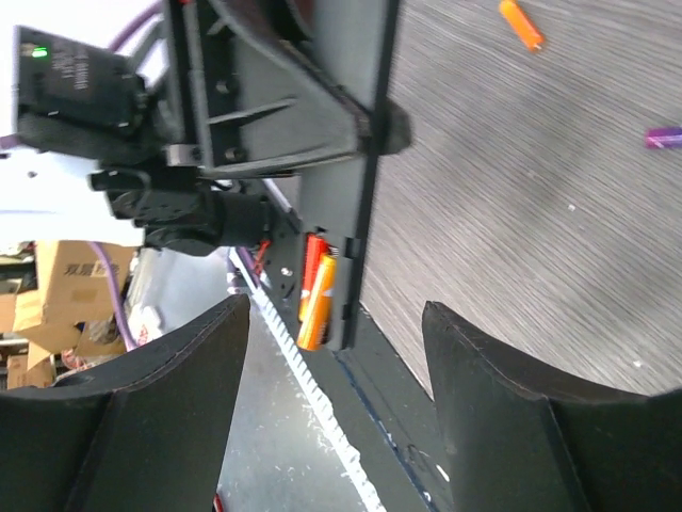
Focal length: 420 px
Measured at the fingertips, my distance to the orange battery at (321, 304) is 3 centimeters.
The depth of the red battery at (311, 269) is 18 centimeters.
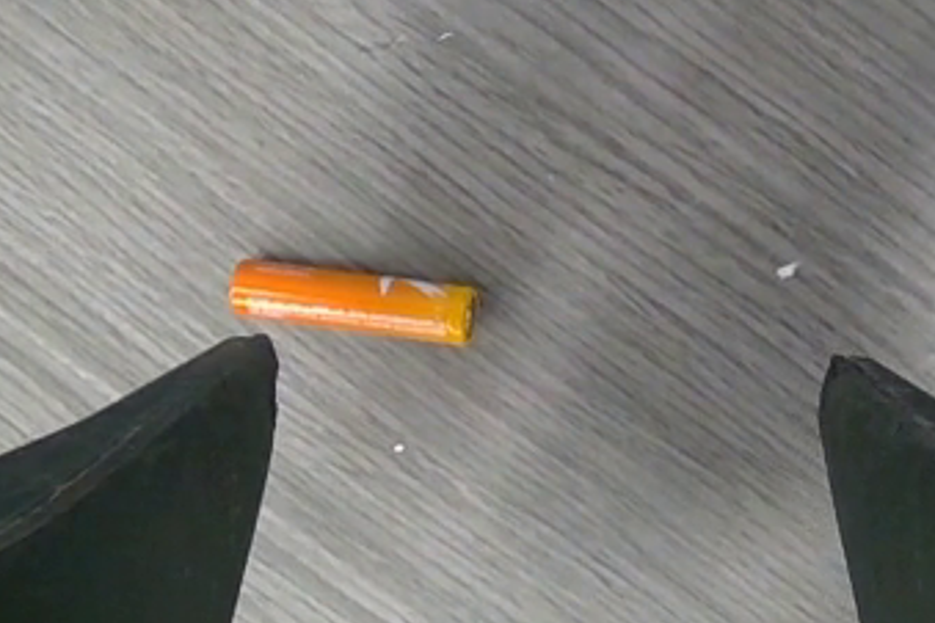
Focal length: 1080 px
Measured at the fingertips, my distance to the orange battery is 5 centimeters.
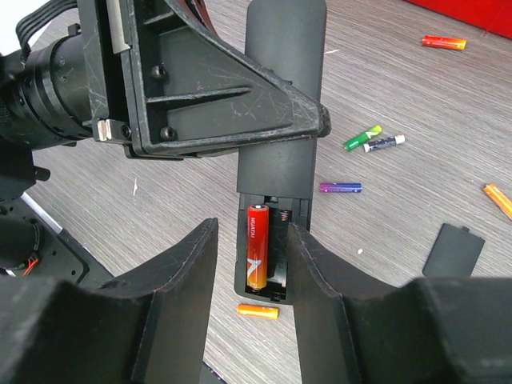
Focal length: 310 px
Measured at the fingertips, my distance to the remote control is 3 centimeters.
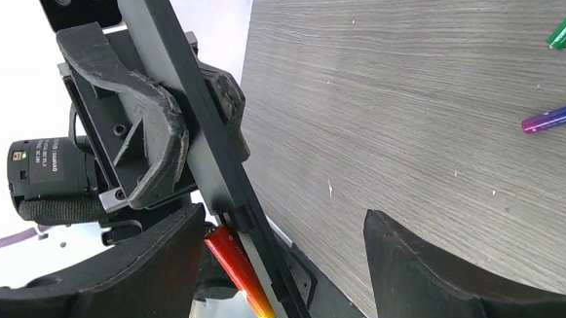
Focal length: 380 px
Measured at the fingertips, my distance to the red-orange battery is 3 centimeters.
